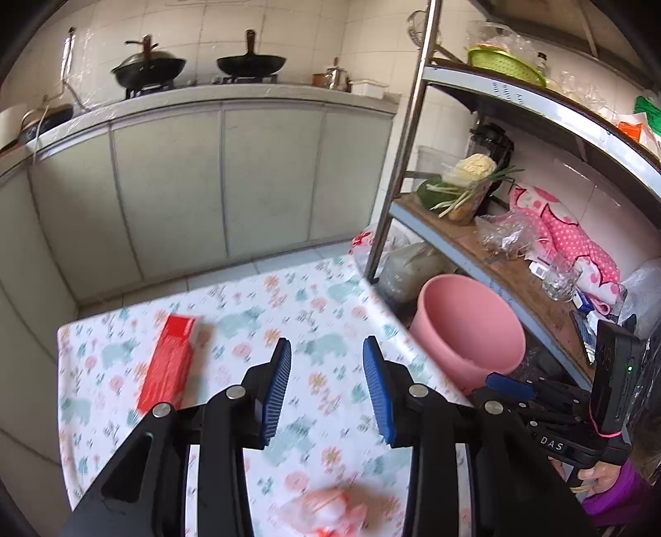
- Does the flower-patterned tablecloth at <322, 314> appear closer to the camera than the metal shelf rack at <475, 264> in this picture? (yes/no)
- yes
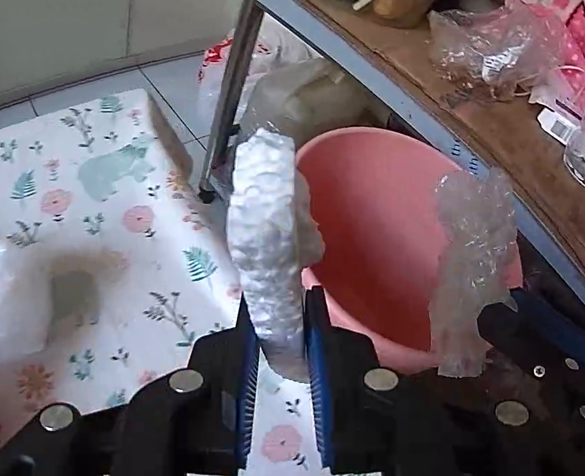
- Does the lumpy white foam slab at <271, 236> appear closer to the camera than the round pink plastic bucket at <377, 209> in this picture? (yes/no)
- yes
